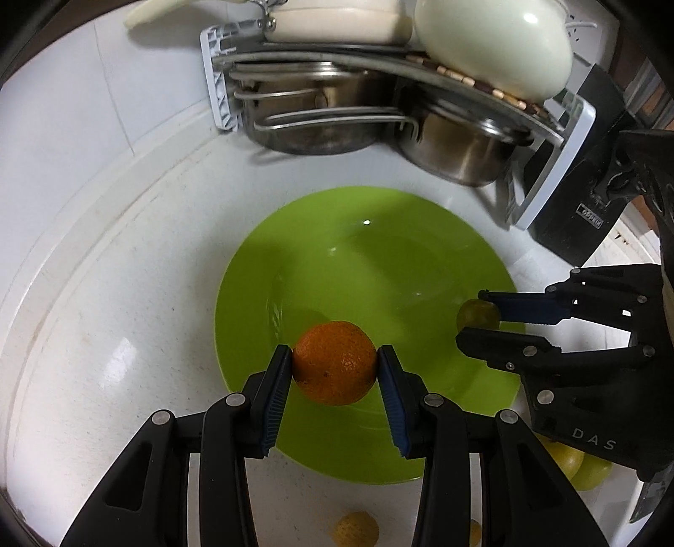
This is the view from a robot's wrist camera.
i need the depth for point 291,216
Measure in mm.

It's about 197 millimetres away.

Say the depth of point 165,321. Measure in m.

Estimated at 0.166 metres.

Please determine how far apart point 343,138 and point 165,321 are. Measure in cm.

Around 25.3 centimetres.

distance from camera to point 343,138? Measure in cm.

The depth is 25.7 centimetres.

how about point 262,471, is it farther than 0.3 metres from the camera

No

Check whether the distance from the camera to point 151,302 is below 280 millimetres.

Yes

